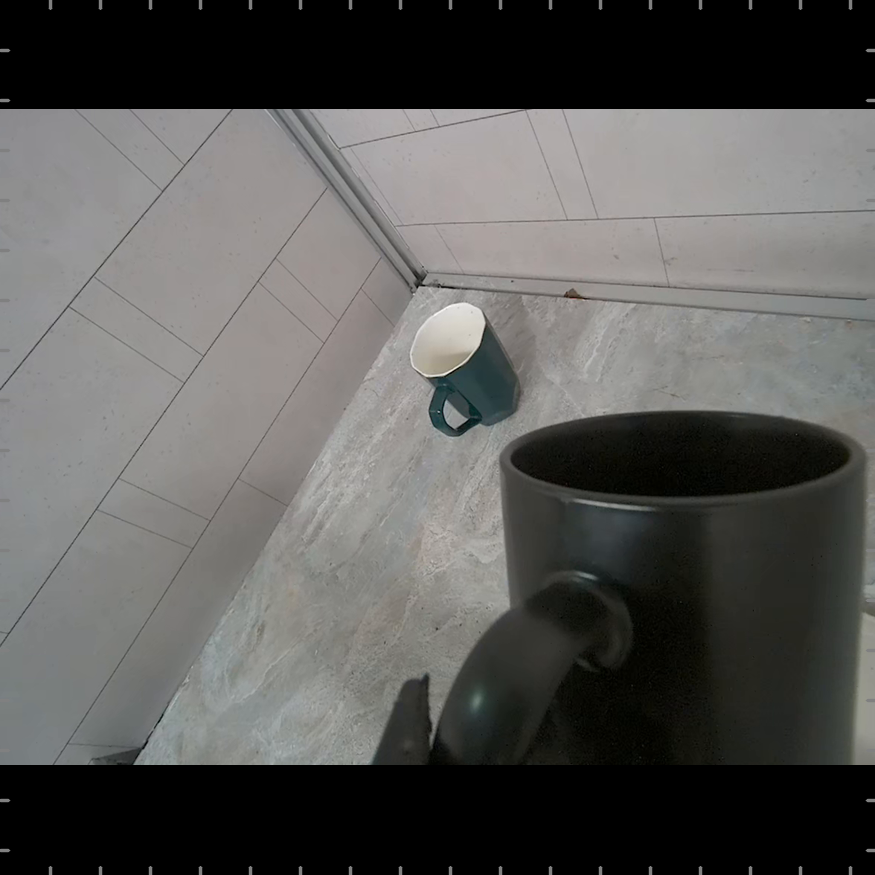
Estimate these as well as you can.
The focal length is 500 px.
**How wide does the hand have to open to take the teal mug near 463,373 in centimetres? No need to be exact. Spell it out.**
eight centimetres

